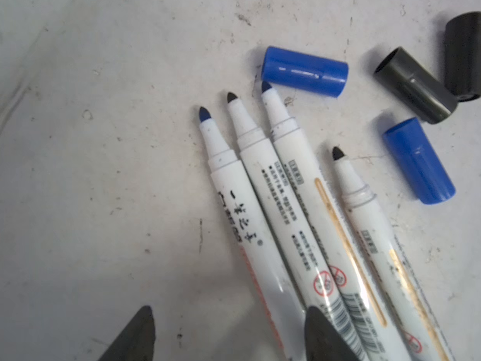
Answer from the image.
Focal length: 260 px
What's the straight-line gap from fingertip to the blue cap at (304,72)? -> 96 mm
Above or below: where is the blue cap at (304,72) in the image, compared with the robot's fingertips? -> Above
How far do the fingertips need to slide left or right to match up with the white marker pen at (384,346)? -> Right 60 mm
